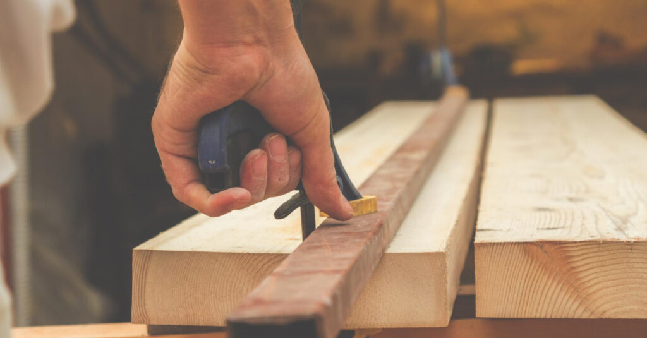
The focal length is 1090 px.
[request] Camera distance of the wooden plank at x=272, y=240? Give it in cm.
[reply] Depth: 70.8 centimetres.
